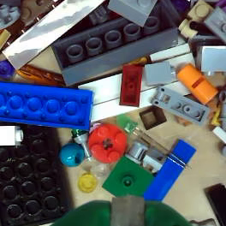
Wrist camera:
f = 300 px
(1) Let me check the distance from the spot at pixel (199, 57) to the small green square plate at (127, 179).
Solution: Around 3.1 inches.
(2) does the small green square plate at (127, 179) sit further than 3 inches away from the lens
Yes or no?
Solution: yes
(3) Along the viewing direction, how far away is the spot at pixel (67, 29)?
Solution: Somewhere near 6.7 inches.
(4) I need to know: is the spot at pixel (126, 173) over 10 inches from the camera? Yes or no?
Solution: no
(5) The spot at pixel (167, 198) to the spot at pixel (43, 90), how far?
Solution: Looks like 3.7 inches.
(6) What is the direct line distance between the spot at pixel (126, 173) and the spot at pixel (86, 152)?
Solution: Roughly 1.0 inches.
